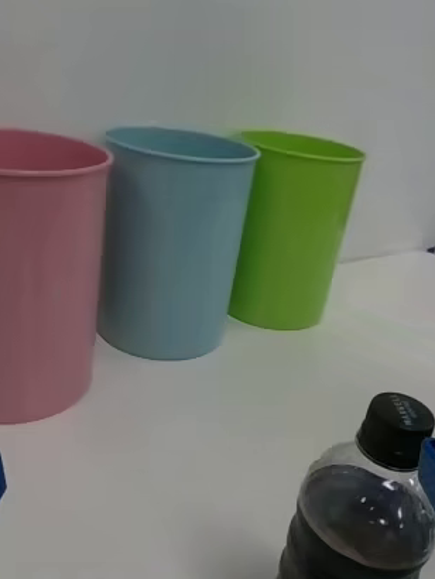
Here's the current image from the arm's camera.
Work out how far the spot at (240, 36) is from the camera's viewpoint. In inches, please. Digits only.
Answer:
25.9
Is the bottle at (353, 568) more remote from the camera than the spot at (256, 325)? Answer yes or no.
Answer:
no
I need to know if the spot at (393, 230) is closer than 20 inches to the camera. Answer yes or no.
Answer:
no
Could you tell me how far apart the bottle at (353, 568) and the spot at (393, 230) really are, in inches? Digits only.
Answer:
32.4
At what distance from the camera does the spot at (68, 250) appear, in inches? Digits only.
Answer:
17.2
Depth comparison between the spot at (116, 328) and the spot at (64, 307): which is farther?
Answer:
spot at (116, 328)
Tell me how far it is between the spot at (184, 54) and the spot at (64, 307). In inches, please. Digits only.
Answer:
13.4
